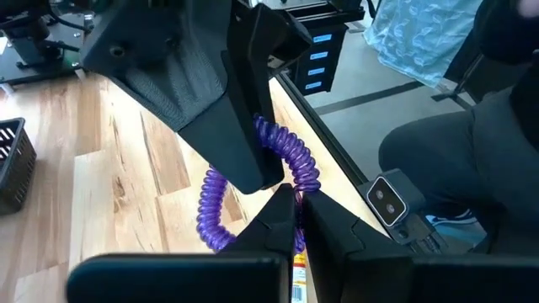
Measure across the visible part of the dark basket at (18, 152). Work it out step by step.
Actual size: about 10.8 cm
Opposite edges: (18, 119), (18, 210)
Apparent size = 210 - 119 = 91 px
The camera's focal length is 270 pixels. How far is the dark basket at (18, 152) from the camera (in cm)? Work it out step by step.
Distance = focal length * actual size / apparent size = 270 * 10.8 / 91 = 32.0 cm
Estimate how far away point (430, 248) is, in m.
0.26
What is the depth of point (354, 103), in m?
1.76
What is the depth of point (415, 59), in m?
1.92
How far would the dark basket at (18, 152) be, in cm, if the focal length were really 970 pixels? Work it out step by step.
Distance = focal length * actual size / apparent size = 970 * 10.8 / 91 = 115.1 cm
